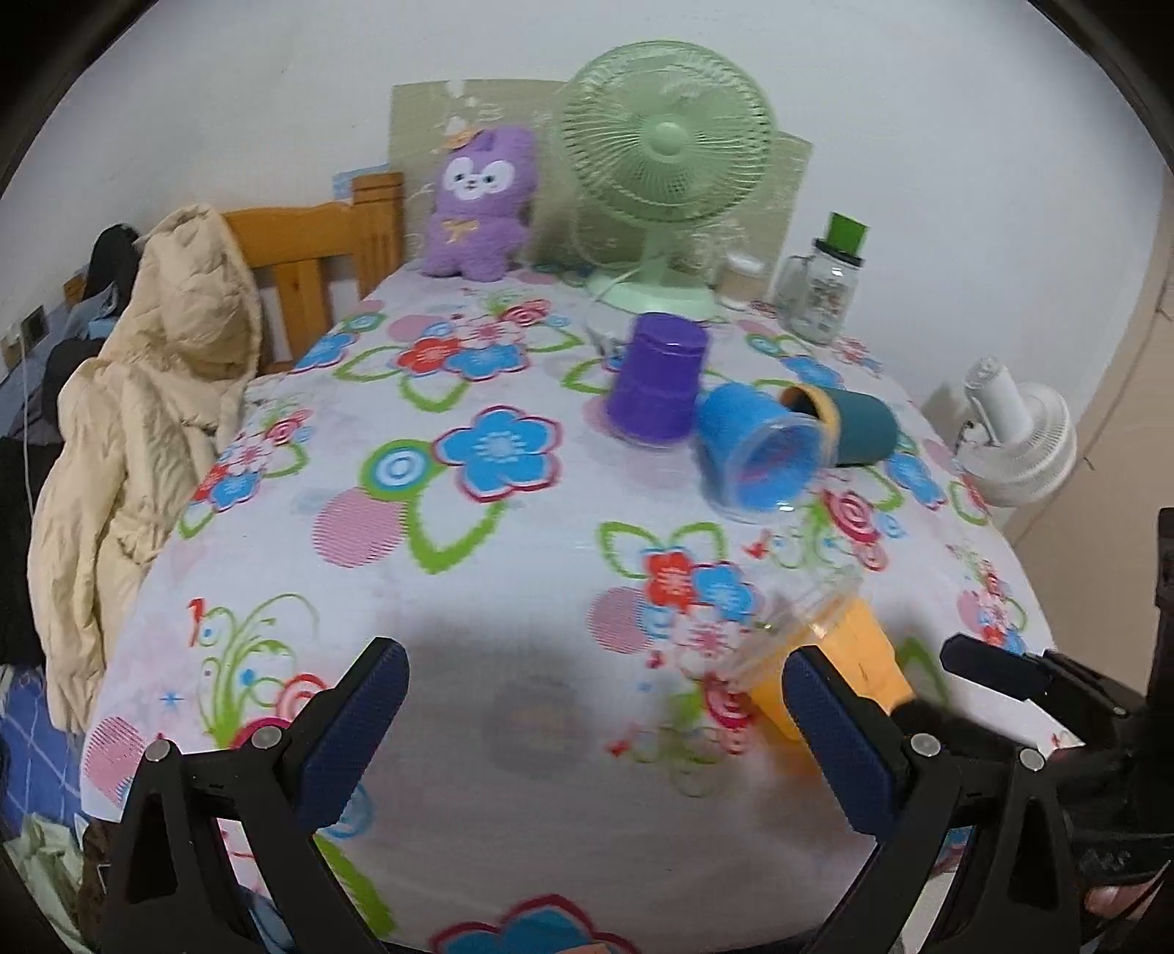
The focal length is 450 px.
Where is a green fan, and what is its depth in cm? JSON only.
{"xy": [666, 133], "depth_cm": 29.7}
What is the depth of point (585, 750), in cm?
17.1
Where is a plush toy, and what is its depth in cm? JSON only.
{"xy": [486, 180], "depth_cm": 43.2}
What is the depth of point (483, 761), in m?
0.161
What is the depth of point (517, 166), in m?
0.434
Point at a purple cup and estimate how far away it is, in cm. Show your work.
Pixel: (650, 405)
Opposite edges: (620, 366), (698, 392)
Apparent size = sqrt((698 - 620)^2 + (392 - 366)^2) = 82 px
True size: about 5.4 cm
Depth = focal length * true size / apparent size = 450 * 5.4 / 82 = 29.6 cm
